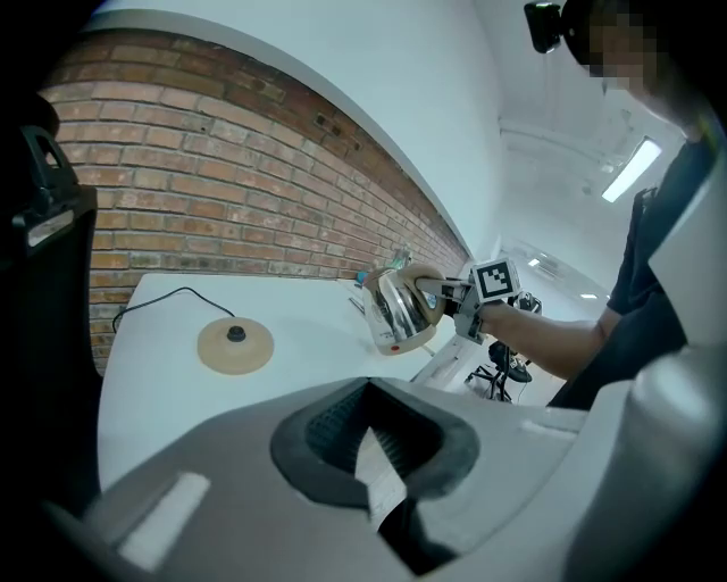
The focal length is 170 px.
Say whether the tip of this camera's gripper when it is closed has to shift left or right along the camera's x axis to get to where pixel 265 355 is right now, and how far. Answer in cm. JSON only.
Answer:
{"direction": "left", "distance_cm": 21.9}

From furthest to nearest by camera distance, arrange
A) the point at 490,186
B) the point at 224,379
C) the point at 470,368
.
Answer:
1. the point at 470,368
2. the point at 490,186
3. the point at 224,379

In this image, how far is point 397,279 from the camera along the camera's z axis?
0.384m

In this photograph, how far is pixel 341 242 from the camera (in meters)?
0.819

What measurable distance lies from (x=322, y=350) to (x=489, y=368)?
2.665 metres

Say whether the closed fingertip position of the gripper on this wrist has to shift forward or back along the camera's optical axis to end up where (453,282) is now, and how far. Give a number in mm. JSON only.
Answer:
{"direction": "forward", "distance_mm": 199}

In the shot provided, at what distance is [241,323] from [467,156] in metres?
1.691

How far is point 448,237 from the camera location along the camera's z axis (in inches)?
69.53

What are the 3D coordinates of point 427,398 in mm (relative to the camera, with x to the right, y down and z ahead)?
(29, 53, 73)

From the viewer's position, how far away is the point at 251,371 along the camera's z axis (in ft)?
0.885

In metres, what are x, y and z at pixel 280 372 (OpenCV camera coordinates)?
(-0.174, 0.163, 0.302)

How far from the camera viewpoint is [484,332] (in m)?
0.293

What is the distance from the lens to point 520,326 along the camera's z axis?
0.235 meters

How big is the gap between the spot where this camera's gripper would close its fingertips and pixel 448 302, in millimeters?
293

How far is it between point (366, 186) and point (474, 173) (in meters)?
1.212

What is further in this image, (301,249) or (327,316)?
(301,249)

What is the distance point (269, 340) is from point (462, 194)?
1.650 meters

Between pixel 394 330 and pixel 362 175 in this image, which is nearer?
pixel 394 330

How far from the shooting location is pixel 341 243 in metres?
0.821

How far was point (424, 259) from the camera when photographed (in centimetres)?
158.6

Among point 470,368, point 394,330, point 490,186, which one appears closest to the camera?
point 394,330

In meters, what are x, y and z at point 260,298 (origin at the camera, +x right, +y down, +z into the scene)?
(-0.335, 0.024, 0.488)

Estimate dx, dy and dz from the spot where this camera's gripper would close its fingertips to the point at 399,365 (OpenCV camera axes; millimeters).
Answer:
(85, 165, 363)

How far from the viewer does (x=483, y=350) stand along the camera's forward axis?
268.1 centimetres

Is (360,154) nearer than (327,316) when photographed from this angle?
No

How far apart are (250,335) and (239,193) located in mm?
446

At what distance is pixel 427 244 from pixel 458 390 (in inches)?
62.96
